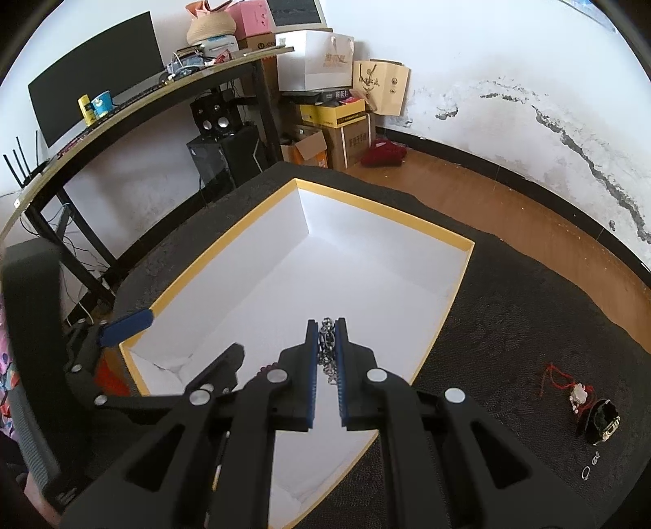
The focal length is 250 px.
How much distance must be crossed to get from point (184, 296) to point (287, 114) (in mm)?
1355

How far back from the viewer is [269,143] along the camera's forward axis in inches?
35.48

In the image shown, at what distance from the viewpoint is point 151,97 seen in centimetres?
42.7

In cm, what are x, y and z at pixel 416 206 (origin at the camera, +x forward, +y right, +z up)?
(42.7, 16.4, 11.0)

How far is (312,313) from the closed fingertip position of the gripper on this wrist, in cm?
18.8

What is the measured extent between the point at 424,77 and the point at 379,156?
58.8 cm

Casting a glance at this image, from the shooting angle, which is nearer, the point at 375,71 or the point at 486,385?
the point at 486,385

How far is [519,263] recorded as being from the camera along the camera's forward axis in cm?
31.7

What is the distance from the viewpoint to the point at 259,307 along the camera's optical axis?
32.8 cm

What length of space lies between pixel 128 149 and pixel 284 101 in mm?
819

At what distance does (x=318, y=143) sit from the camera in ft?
3.694

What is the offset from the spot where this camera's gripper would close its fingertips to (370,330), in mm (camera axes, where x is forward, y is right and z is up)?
(160, 51, -39)

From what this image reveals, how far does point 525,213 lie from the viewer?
1.005 meters

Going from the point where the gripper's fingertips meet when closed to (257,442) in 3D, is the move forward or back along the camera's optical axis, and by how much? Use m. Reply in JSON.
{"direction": "back", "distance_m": 0.081}

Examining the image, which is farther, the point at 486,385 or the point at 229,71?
the point at 229,71

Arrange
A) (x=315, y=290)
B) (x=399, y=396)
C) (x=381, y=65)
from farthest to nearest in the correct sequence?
(x=381, y=65), (x=315, y=290), (x=399, y=396)

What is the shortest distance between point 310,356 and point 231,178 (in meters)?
1.085

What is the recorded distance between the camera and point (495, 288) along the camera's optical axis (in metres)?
0.300

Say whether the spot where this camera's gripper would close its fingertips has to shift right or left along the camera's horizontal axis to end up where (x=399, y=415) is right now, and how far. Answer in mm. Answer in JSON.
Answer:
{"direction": "right", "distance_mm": 19}

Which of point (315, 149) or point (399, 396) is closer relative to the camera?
point (399, 396)

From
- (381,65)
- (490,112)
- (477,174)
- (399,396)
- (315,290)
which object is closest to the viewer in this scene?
(399,396)

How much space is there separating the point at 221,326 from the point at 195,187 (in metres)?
1.205

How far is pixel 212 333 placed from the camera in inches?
12.15

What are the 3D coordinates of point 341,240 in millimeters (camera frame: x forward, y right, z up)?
(358, 20, 39)

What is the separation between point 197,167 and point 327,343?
1328mm

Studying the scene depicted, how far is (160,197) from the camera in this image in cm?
108.9

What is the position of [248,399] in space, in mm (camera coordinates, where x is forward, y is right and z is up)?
(65, -23, -40)
